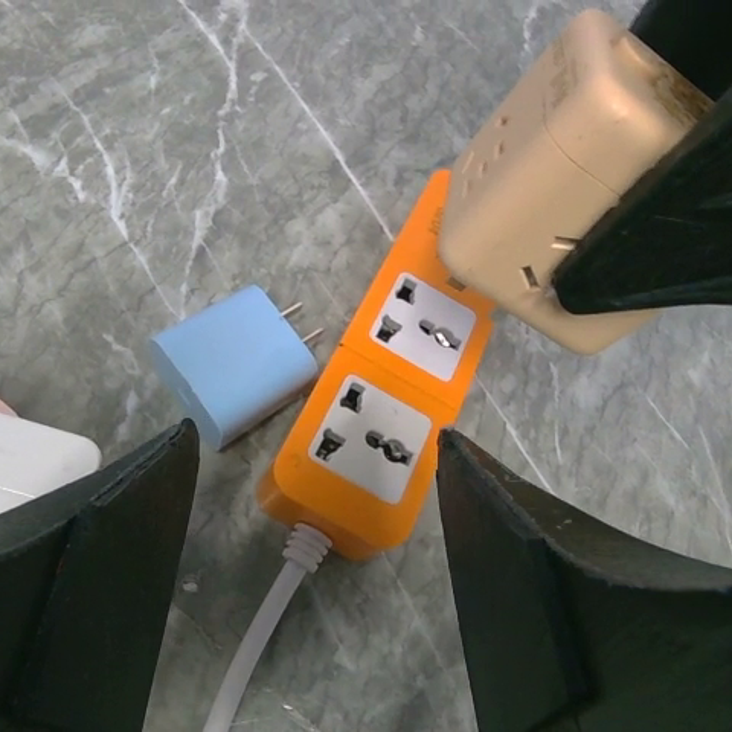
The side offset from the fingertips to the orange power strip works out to 2.2 cm right.
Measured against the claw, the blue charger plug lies left.
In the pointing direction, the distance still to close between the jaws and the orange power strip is 4.0 cm.
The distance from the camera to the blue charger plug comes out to 19.6 cm.
